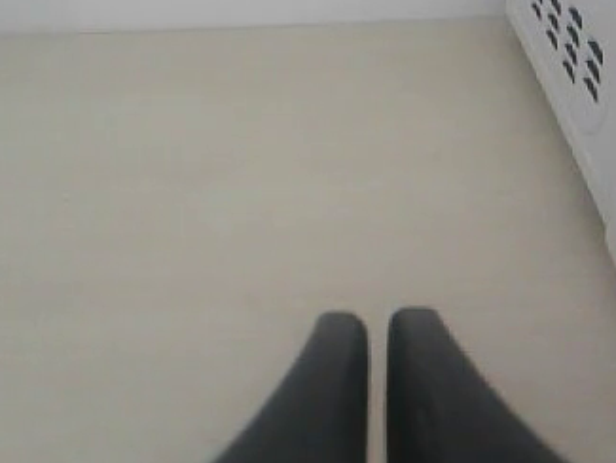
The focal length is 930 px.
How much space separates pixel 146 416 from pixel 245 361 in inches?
1.76

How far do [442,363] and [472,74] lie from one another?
0.513 metres

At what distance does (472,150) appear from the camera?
0.516 metres

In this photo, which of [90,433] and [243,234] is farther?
[243,234]

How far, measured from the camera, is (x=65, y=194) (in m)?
0.498

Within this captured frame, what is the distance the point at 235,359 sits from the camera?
1.285 feet

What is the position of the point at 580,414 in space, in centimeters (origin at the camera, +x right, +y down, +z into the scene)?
(10.5, 7.0, 35.8)

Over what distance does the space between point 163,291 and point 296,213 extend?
8.2 centimetres

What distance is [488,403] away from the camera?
9.2 cm

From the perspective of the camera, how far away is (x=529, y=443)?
8.4 cm

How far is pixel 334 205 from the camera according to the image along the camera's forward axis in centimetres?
47.7

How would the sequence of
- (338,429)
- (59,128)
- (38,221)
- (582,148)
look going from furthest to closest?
(59,128)
(38,221)
(582,148)
(338,429)

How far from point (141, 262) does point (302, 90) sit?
185 mm

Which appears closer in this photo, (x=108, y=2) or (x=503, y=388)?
(x=503, y=388)

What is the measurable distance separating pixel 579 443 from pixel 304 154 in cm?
23.4

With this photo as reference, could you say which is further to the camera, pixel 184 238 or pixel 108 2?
pixel 108 2

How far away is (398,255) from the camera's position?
1.454ft

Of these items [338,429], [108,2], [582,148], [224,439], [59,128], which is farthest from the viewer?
[108,2]

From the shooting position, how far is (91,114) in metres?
0.567

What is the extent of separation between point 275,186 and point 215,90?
0.121 meters

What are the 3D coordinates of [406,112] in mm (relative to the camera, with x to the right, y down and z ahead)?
(59, -71, 555)

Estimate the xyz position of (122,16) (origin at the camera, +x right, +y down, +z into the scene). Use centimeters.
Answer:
(-12.8, -14.9, 64.9)

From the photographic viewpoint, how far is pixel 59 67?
2.039 ft
